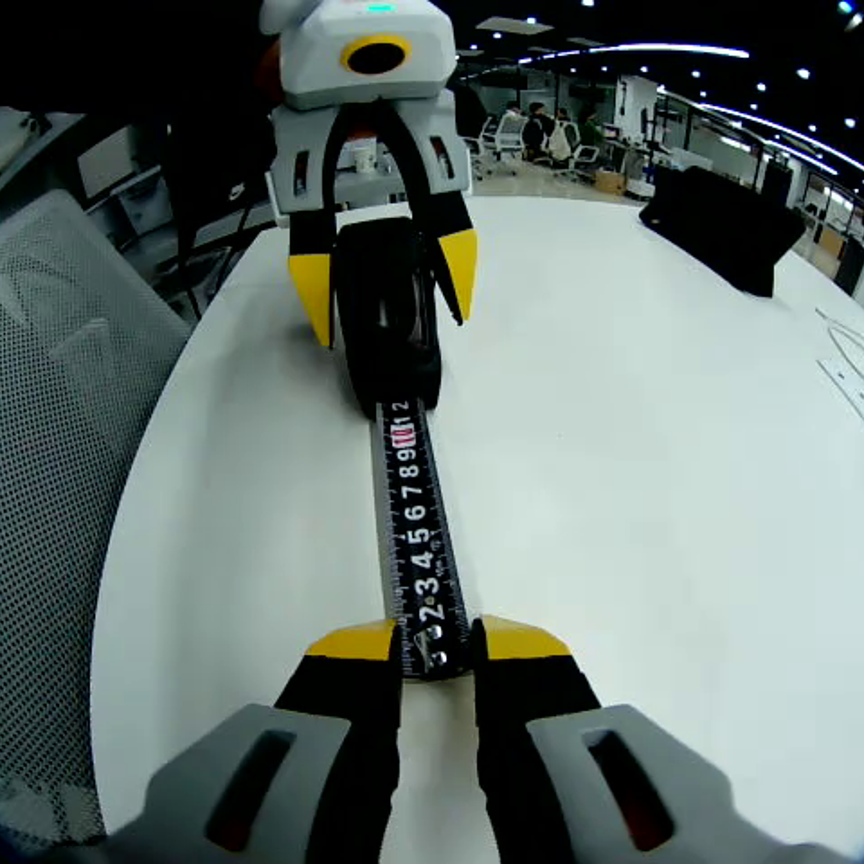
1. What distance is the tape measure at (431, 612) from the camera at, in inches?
About 4.8 in
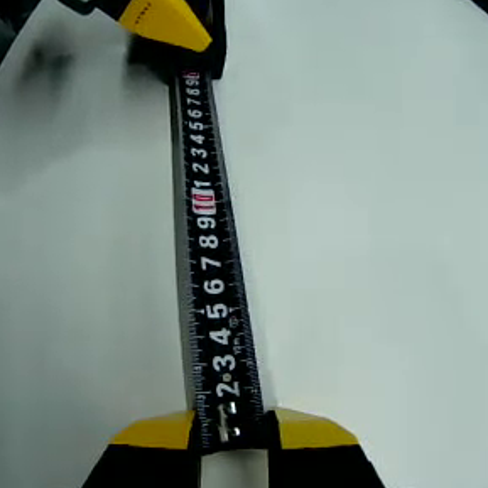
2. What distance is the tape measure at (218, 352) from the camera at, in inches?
About 4.8 in
